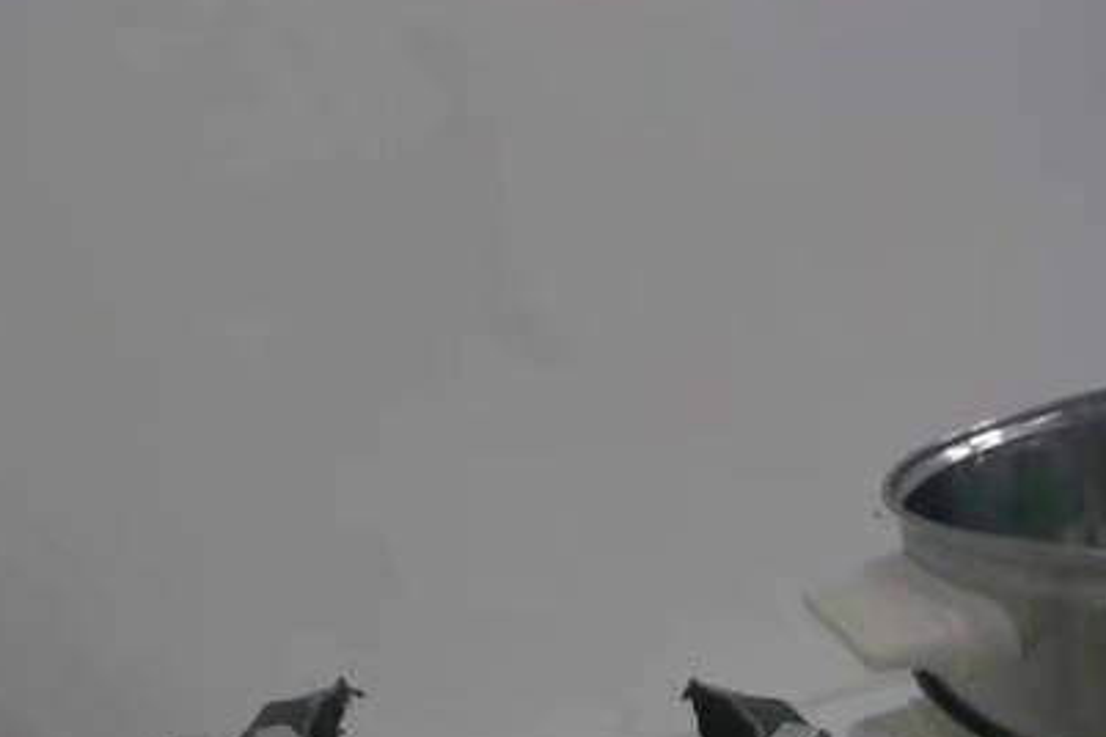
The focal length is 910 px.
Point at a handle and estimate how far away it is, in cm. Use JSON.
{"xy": [912, 620], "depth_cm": 31.0}
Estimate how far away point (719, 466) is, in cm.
65.9
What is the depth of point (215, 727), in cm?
68.6
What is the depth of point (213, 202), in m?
0.61
